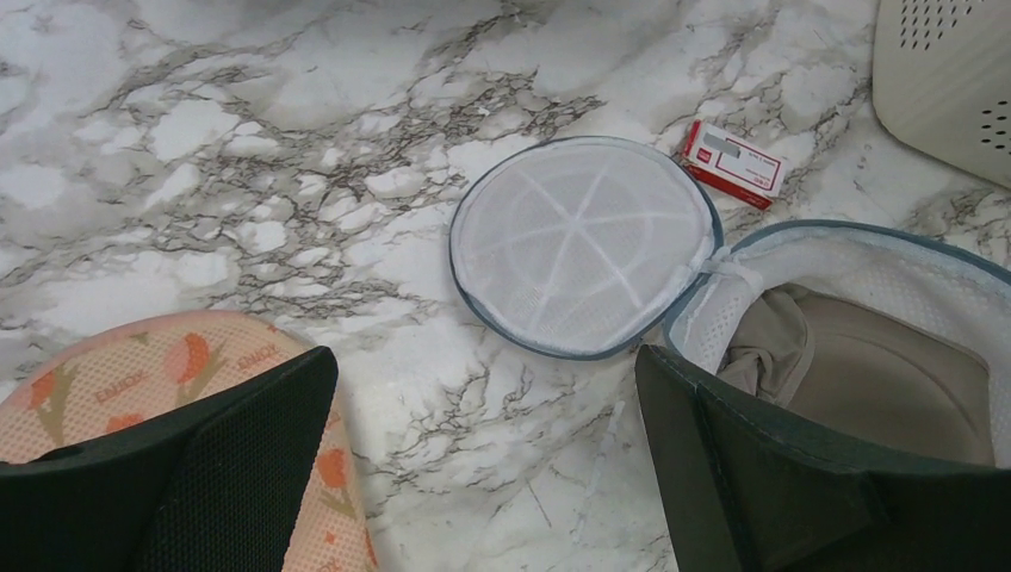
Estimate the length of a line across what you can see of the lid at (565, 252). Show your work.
Real span ≈ 15.5 cm
Edges: (496, 331), (656, 150)
Span in the image = √((656 - 496)² + (331 - 150)²) = 242 px
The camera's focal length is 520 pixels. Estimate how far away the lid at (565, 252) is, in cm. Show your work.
Depth = focal length × real span / span in the image = 520 × 15.5 / 242 = 33.3 cm
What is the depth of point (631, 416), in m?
0.328
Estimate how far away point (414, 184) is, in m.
0.354
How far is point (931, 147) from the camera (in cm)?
38.1
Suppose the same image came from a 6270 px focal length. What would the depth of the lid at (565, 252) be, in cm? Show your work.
Depth = focal length × real span / span in the image = 6270 × 15.5 / 242 = 401.6 cm
